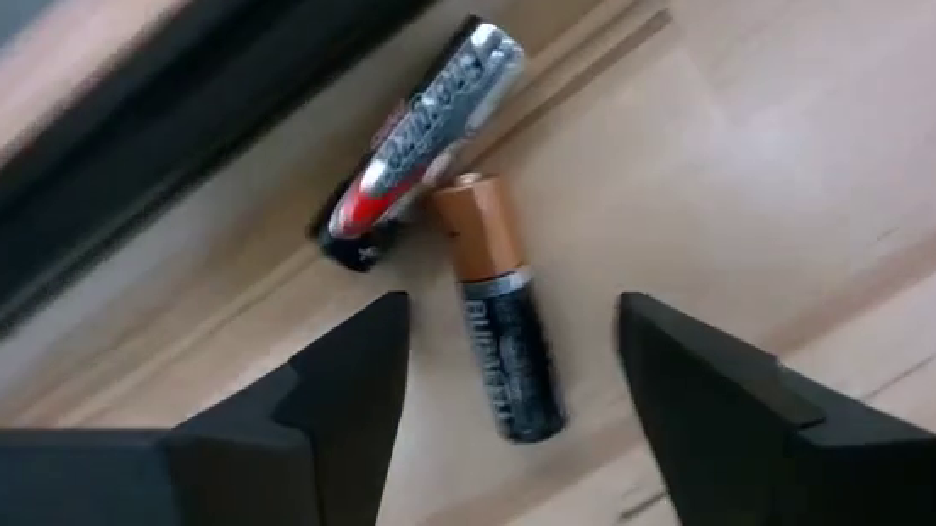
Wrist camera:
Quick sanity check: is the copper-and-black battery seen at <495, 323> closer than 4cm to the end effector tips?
yes
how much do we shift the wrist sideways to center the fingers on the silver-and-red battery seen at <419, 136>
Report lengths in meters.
About 0.019m left.
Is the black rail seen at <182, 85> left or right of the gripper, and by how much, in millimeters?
It's 61mm left.
